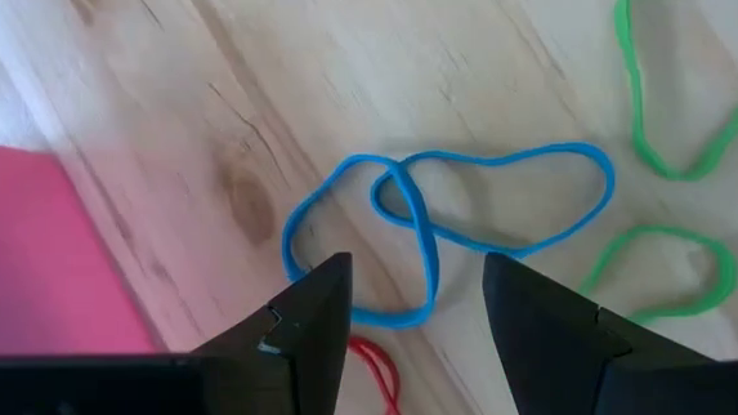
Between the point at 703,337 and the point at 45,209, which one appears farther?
the point at 45,209

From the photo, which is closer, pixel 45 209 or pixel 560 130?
pixel 560 130

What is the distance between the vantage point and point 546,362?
0.07 meters

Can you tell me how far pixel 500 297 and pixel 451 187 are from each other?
5.1 cm

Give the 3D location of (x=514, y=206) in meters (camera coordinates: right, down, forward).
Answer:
(0.046, 0.000, 0.130)

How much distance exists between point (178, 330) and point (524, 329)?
0.465 ft

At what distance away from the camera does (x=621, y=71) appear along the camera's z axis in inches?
4.66

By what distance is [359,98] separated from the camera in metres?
0.14

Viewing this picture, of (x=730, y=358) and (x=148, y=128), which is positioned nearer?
(x=730, y=358)

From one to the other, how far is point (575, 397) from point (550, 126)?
0.278ft

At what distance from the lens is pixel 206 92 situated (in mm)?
156

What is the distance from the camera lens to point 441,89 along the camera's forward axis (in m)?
0.13

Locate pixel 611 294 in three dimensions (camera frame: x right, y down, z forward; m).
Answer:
(0.075, 0.027, 0.125)

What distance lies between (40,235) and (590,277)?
0.19m

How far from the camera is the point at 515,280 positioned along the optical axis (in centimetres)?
8.6

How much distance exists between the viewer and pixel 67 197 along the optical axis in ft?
0.57

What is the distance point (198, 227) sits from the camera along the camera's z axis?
163 mm
